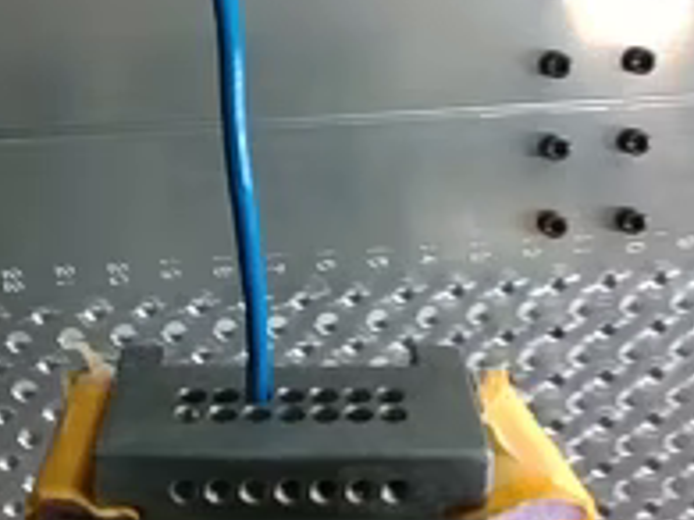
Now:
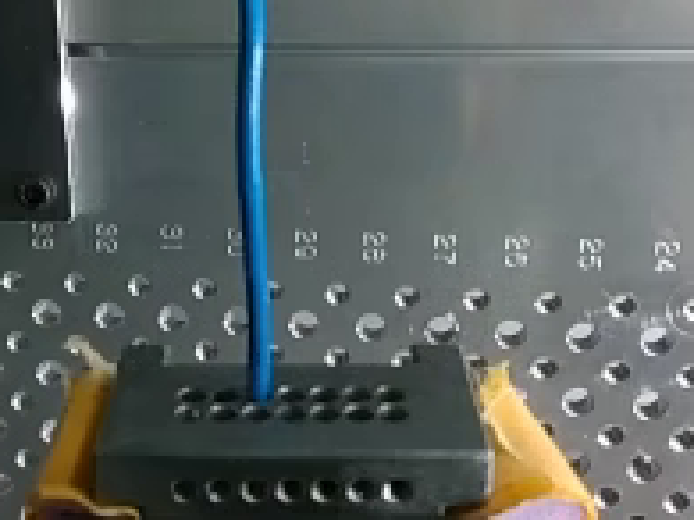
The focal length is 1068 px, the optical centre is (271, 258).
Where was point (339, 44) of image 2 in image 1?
out of view
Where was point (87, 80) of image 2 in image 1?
out of view
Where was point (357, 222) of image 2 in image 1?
out of view
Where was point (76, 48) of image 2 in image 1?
out of view
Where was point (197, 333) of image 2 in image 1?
out of view
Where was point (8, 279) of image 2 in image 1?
out of view
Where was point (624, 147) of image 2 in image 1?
out of view
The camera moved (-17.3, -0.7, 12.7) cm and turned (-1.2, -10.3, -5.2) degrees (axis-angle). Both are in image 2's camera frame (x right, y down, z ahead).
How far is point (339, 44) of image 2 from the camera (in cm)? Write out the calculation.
In image 1: out of view, so can't triangulate
Depth by eye ≈ 29.2 cm
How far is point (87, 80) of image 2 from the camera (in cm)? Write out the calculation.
In image 1: out of view, so can't triangulate
Depth by eye ≈ 30.6 cm
